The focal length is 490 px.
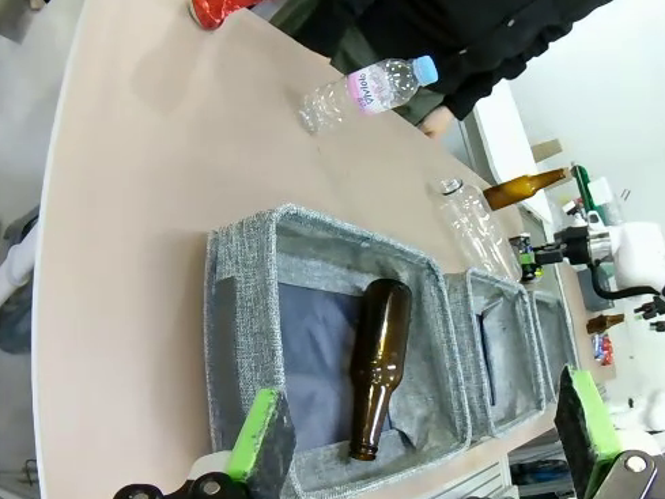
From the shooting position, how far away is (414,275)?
565 millimetres

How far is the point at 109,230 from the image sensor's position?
342 mm

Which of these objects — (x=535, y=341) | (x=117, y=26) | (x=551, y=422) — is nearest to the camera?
(x=117, y=26)

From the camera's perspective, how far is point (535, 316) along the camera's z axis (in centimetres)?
84.7

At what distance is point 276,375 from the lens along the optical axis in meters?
0.318

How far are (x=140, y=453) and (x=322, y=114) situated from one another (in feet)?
1.374

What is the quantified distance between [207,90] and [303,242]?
185 millimetres

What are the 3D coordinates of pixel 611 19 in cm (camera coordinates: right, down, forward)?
(161.8, -135.1, 233.5)

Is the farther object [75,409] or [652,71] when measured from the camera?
[652,71]

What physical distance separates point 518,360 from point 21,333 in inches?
36.89

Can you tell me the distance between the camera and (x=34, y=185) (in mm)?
1059

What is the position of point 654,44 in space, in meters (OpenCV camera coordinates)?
(1.962, -1.269, 2.373)

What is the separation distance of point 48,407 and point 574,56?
3107mm

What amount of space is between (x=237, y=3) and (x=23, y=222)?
2.597ft

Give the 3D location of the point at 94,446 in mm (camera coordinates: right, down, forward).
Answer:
(-157, 129, 281)

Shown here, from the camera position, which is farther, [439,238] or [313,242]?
[439,238]

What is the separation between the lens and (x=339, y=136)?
645mm

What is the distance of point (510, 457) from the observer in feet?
6.499

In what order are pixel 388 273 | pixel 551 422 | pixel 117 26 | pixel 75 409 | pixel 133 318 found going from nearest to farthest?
1. pixel 75 409
2. pixel 133 318
3. pixel 117 26
4. pixel 388 273
5. pixel 551 422

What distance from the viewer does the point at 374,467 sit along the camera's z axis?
18.09 inches

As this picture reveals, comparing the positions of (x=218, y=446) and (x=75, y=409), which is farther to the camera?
(x=218, y=446)

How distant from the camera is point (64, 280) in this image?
0.302m

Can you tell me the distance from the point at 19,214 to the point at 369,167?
858 millimetres
